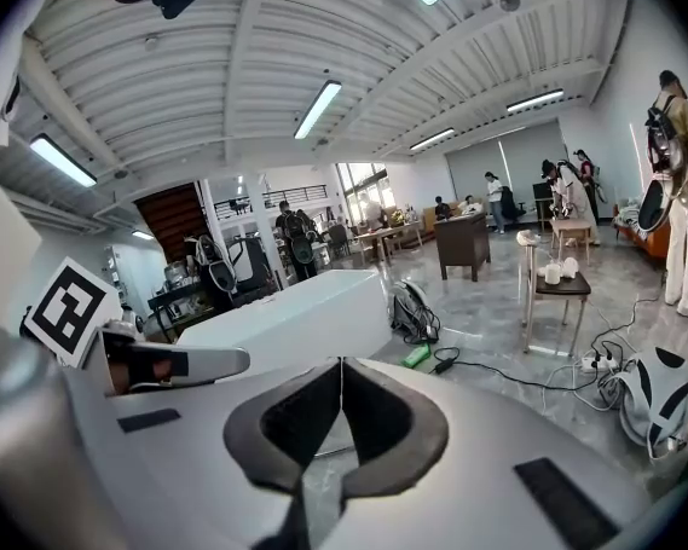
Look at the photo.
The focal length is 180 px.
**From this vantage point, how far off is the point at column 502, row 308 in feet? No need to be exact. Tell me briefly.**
Close to 4 feet.

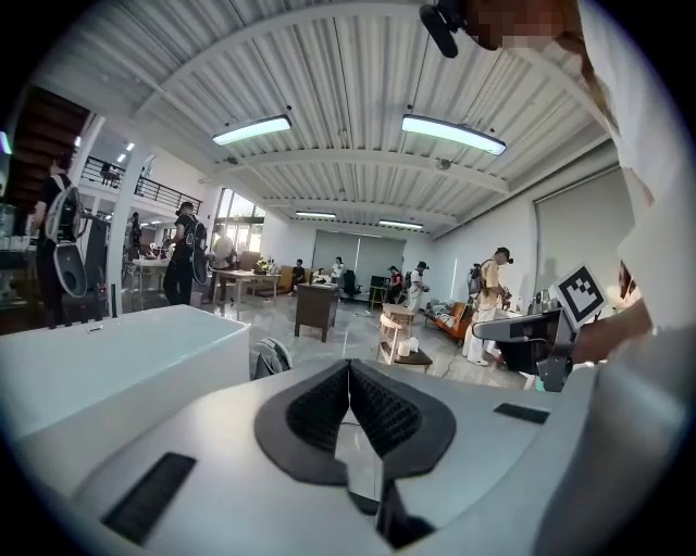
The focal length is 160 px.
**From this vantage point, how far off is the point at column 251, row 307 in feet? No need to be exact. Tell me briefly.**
Close to 10 feet.

